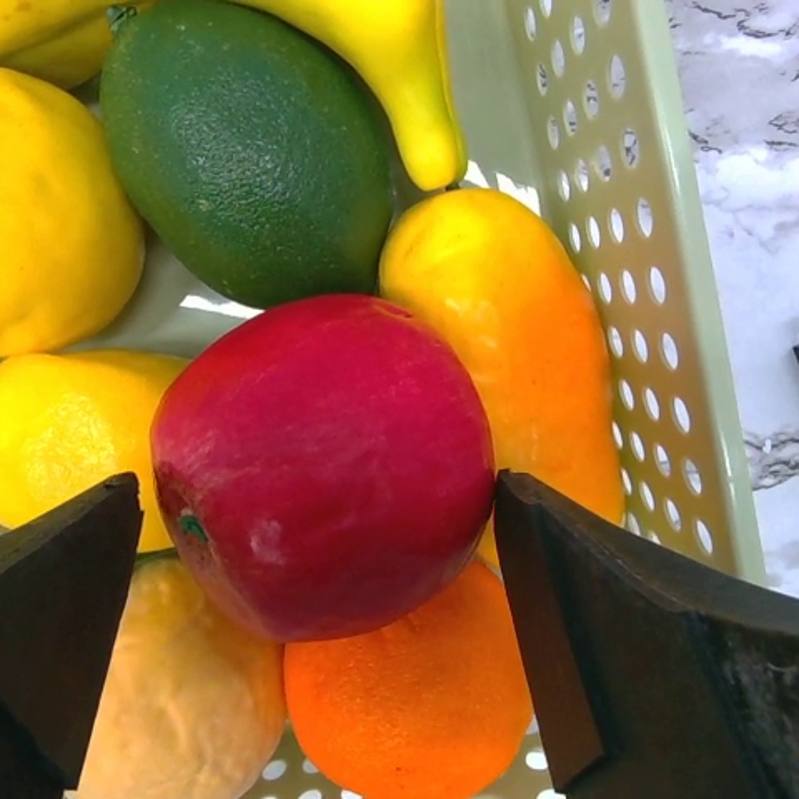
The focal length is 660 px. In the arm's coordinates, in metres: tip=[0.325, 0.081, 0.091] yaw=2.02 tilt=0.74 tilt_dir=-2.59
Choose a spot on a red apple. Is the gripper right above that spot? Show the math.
Red apple: pixel (323, 441)
Going straight down, the gripper lands at: (319, 489)
Error right in the picture: about 0.005 m
Error up in the picture: about 0.017 m
Picture right, in the arm's axes = (cos(yaw), sin(yaw)) = (cos(2.02), sin(2.02)) = (-0.434, 0.901)
Picture up, in the arm's axes = (-sin(yaw), cos(yaw)) = (-0.901, -0.434)
Move = error right * picture right + error up * picture up = 0.005 * (-0.434, 0.901) + 0.017 * (-0.901, -0.434) = (-0.017, -0.003) m
New position = tip + move = (0.325, 0.081) + (-0.017, -0.003) = (0.308, 0.078) m
Length of the move = sqrt((-0.017)^2 + (-0.003)^2) = 0.017 m
Lined up (within 0.02 m)? 0.017 < 0.02, so yes
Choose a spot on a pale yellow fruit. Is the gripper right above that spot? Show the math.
Pale yellow fruit: pixel (190, 723)
Going straight down, the gripper lands at: (319, 489)
Error right in the picture: about -0.037 m
Error up in the picture: about -0.064 m
Picture right, in the arm's axes = (cos(yaw), sin(yaw)) = (cos(2.02), sin(2.02)) = (-0.434, 0.901)
Picture up, in the arm's axes = (-sin(yaw), cos(yaw)) = (-0.901, -0.434)
Move = error right * picture right + error up * picture up = -0.037 * (-0.434, 0.901) + (-0.064) * (-0.901, -0.434) = (0.074, -0.006) m
New position = tip + move = (0.325, 0.081) + (0.074, -0.006) = (0.399, 0.075) m
Length of the move = sqrt(0.074^2 + (-0.006)^2) = 0.074 m
Lined up (within 0.02 m)? 0.074 >= 0.02, so no
